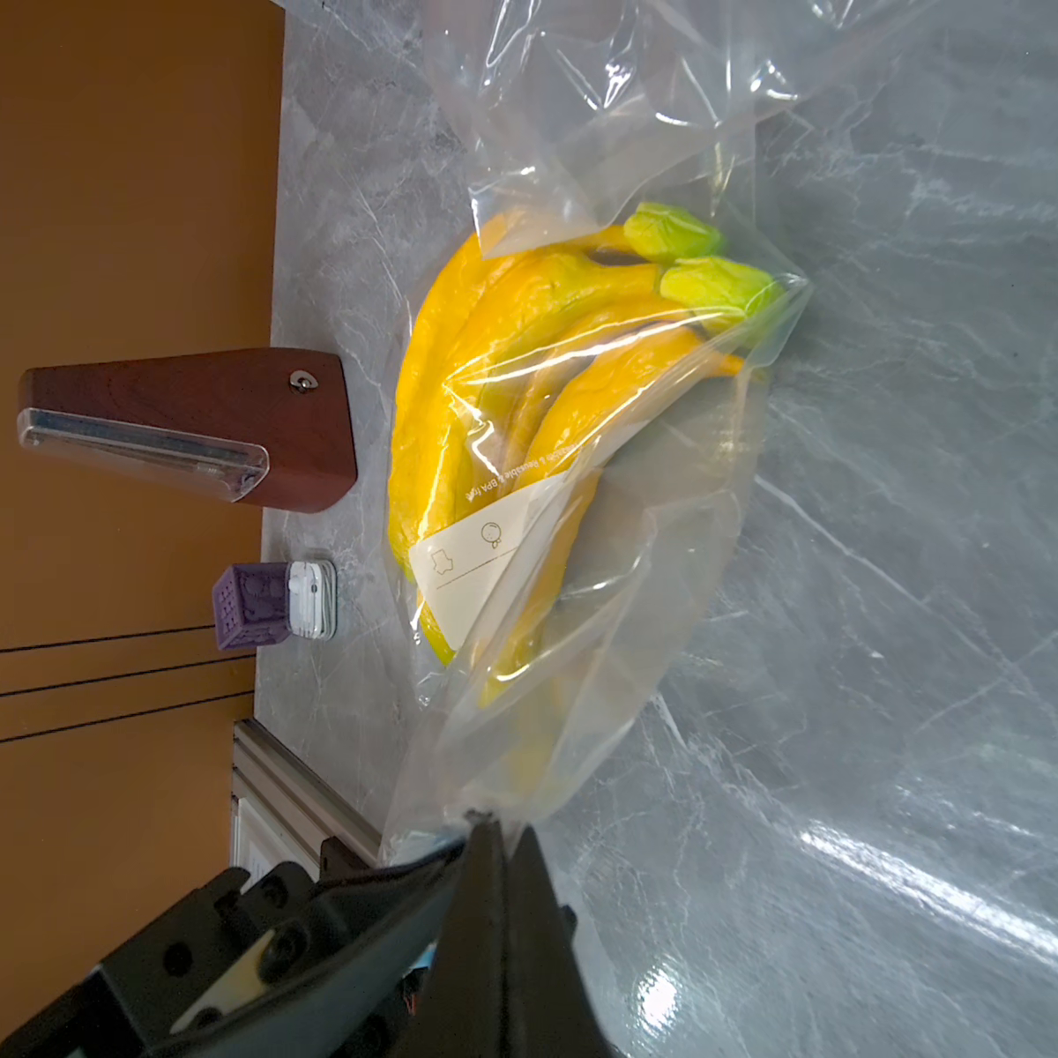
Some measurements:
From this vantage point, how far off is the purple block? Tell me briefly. 50.6 cm or so.
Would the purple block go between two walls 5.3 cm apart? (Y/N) N.
